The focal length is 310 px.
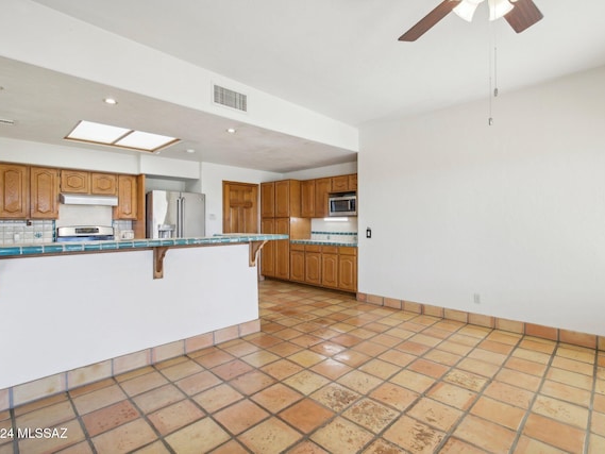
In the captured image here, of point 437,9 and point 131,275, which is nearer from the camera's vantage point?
point 437,9

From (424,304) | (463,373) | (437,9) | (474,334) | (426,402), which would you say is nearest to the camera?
(437,9)

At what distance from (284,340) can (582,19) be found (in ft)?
11.7

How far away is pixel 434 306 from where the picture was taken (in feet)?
13.0

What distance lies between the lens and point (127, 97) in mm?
2645

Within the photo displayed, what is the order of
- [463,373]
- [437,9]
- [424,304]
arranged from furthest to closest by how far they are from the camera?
[424,304]
[463,373]
[437,9]

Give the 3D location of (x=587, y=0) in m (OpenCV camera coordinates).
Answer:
(1.84, -1.46, 1.94)

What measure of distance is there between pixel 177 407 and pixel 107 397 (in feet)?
1.81

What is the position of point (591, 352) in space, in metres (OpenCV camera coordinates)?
(2.69, 1.17, 2.80)

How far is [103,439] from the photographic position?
1785mm

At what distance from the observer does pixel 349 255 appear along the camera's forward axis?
5008mm

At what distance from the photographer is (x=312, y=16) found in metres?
2.19

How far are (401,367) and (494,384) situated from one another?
0.68 m

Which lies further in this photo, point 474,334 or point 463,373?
point 474,334

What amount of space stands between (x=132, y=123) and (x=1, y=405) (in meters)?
2.57

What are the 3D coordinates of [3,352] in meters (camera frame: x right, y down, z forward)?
(-1.94, 0.82, 2.12)

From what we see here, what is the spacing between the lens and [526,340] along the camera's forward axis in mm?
3124

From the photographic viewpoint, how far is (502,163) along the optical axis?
338 centimetres

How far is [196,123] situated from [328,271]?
3.14m

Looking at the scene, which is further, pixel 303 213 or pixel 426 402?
pixel 303 213

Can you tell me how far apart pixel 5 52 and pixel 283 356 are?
2919mm

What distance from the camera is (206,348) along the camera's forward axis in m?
3.06

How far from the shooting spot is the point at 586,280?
9.51ft
